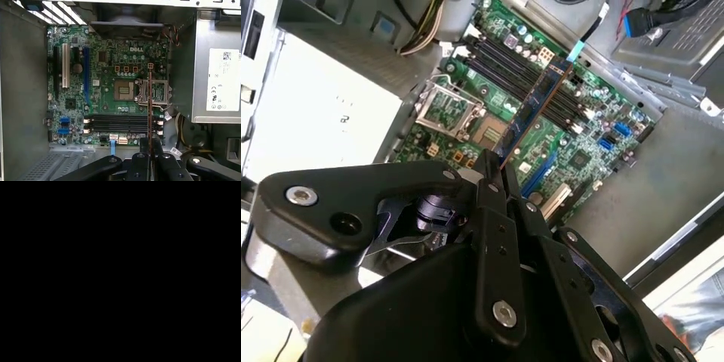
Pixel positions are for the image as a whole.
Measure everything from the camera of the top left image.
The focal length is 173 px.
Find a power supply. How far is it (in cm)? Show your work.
Pixel: (222, 79)
Edge pixels: (210, 122), (219, 23)
Apparent size = sqrt((219 - 210)**2 + (122 - 23)**2) = 99 px
Real size ~ 12.4 cm
Depth = focal length * real size / apparent size = 173 * 12.4 / 99 = 21.7 cm
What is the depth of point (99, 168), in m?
0.10
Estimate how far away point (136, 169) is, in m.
0.10
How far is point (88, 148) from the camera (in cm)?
38.1
